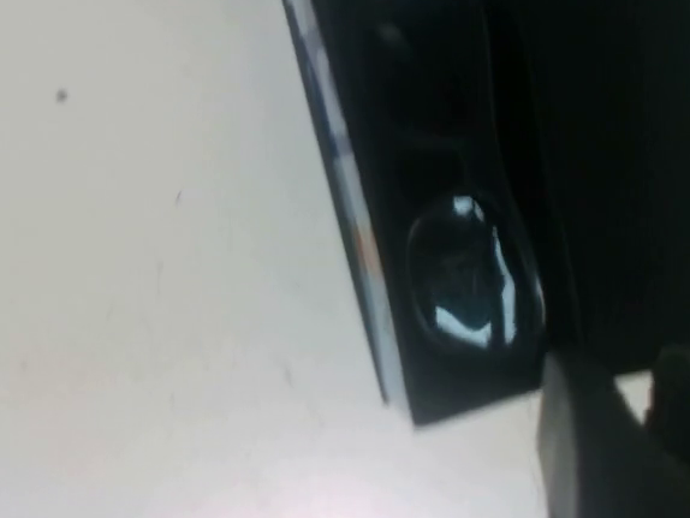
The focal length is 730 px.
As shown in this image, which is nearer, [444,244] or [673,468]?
[673,468]

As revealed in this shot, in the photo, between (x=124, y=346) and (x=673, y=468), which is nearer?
(x=673, y=468)

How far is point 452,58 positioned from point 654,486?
164mm

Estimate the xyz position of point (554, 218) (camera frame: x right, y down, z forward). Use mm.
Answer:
(66, -13, 230)

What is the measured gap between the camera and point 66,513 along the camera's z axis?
252 millimetres

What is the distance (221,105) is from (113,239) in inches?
2.20

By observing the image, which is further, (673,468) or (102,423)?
(102,423)

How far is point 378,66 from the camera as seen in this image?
0.22 m

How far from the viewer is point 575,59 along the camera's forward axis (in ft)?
0.73

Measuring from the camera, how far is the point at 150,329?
24.4 cm

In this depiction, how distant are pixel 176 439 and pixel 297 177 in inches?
3.92

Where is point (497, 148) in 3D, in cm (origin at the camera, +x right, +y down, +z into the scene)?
(4.7, -3.4, 22.8)

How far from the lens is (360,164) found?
0.22 m

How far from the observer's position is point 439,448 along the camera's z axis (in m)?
0.27

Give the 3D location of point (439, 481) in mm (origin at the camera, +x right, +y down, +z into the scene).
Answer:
(36, 84, 275)

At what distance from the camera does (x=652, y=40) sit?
22.4 centimetres

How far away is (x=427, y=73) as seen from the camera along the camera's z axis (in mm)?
221

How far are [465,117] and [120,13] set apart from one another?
0.375 ft

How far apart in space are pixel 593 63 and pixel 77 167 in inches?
6.43

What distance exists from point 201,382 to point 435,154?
11.0cm

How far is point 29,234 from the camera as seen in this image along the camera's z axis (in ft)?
0.77
